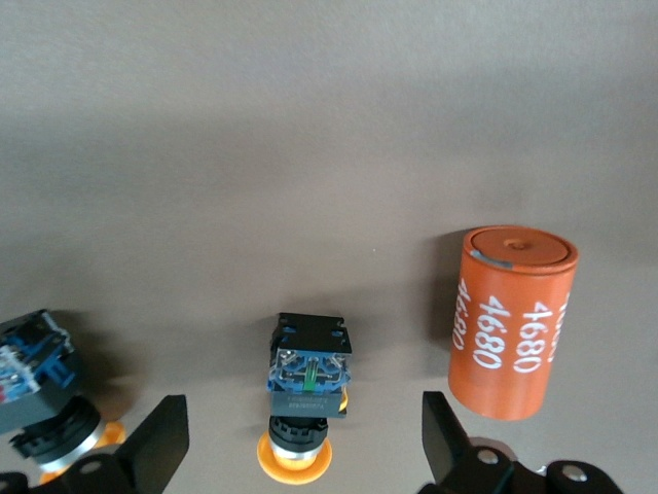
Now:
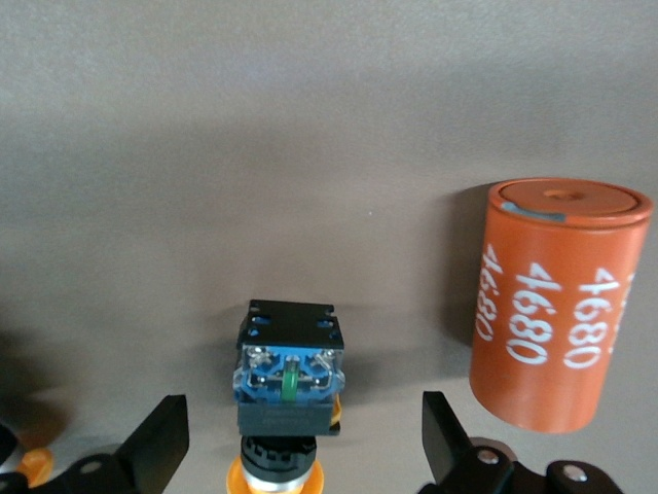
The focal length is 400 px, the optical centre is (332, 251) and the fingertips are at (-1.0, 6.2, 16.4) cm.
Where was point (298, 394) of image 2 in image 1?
[316, 386]
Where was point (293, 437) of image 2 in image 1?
[311, 418]
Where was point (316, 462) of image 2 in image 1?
[326, 439]
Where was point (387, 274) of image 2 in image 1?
[385, 294]
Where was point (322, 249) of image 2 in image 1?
[336, 275]
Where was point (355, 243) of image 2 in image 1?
[361, 271]
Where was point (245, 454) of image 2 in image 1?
[273, 430]
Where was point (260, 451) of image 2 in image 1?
[285, 427]
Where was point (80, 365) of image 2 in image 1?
[148, 359]
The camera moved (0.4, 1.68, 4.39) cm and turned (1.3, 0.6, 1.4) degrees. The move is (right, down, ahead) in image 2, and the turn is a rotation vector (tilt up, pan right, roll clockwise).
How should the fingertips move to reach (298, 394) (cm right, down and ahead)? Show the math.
Match in image 1: (316, 386)
Lens distortion: small
With the camera's turn undone = (316, 386) rotated by (-1.3, -0.6, -1.4) degrees = (315, 397)
Parallax in x = 315 − 298 = 17 px
Pixels from centre = 315 − 332 = -17 px
Depth = (focal length × move right − pixels from centre × move ahead) / parallax = (400 × 0.4 − (-17) × 4.39) / 17 = (160 − (-74.63)) / 17 = 234.63 / 17 = 13.8 cm
Right of the camera = (x − centre x) × depth / focal length = (298 − 332) × 13.8 / 400 = -1.2 cm
Down from the camera = (y − centre y) × depth / focal length = (394 − 251) × 13.8 / 400 = 4.9 cm
Offset = (right, down, depth) − fingertips = (-1.2, 4.9, 13.8) − (-1.0, 6.2, 16.4) = (-0.2, -1.3, -2.6) cm
Would closing now pinch that exact spot? maybe
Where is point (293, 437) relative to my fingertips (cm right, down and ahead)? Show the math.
Match in image 1: (311, 418)
Lens distortion: small
With the camera's turn undone = (311, 418) rotated by (-1.3, -0.6, -1.4) degrees = (311, 429)
Parallax in x = 311 − 293 = 18 px
Pixels from centre = 311 − 332 = -21 px
Depth = (focal length × move right − pixels from centre × move ahead) / parallax = (400 × 0.4 − (-21) × 4.39) / 18 = (160 − (-92.19)) / 18 = 252.19 / 18 = 14.0 cm
Right of the camera = (x − centre x) × depth / focal length = (293 − 332) × 14.0 / 400 = -1.4 cm
Down from the camera = (y − centre y) × depth / focal length = (437 − 251) × 14.0 / 400 = 6.5 cm
Offset = (right, down, depth) − fingertips = (-1.4, 6.5, 14.0) − (-1.0, 6.2, 16.4) = (-0.4, 0.3, -2.4) cm
Would closing now pinch that exact spot? yes
